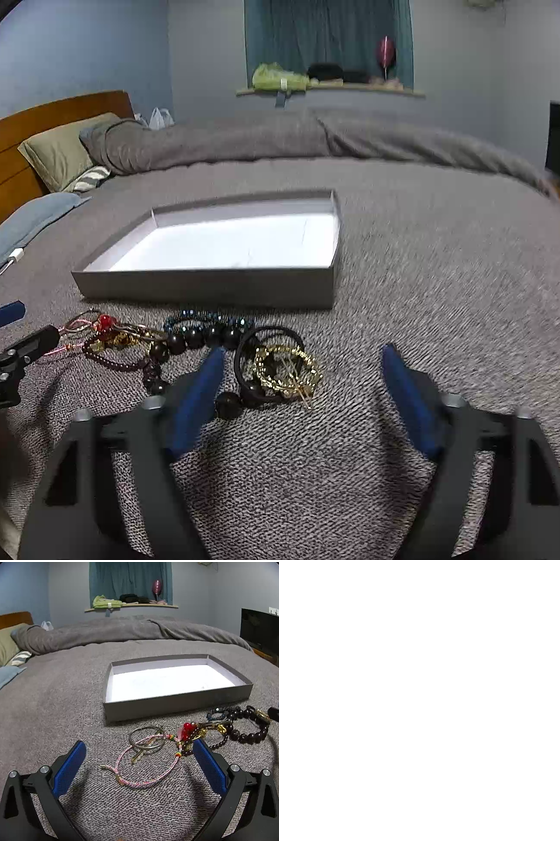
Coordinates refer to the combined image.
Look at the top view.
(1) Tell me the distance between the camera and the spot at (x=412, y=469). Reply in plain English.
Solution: Close to 91 millimeters.
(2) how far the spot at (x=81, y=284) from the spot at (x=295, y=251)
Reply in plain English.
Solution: 251 millimeters
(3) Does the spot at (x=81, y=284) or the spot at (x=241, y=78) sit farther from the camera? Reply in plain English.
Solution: The spot at (x=241, y=78) is more distant.
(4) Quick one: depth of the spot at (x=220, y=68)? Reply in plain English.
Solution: Approximately 1753 millimeters.
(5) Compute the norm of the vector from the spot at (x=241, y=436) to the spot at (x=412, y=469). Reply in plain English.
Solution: Straight line: 88 millimeters.
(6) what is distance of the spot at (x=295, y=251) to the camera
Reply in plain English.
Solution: Maybe 273 millimeters.
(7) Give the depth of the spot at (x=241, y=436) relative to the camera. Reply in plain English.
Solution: I'd estimate 118 millimeters.
